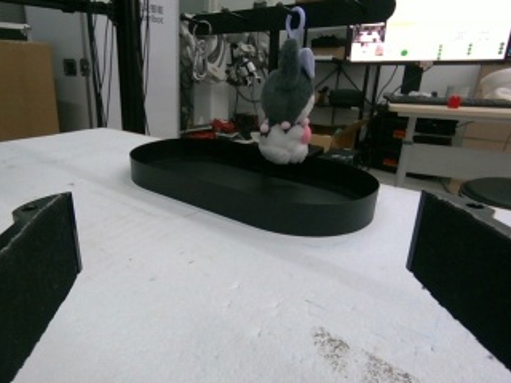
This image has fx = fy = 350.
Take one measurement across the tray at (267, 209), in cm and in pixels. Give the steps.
Real size ≈ 25.3 cm
Edge pixels: (131, 160), (373, 211)
Size in pixels = √((373 − 131)² + (211 − 160)²) = 247 px
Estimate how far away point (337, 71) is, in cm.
292.4
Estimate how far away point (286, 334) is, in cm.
18.3
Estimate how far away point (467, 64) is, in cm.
139.8
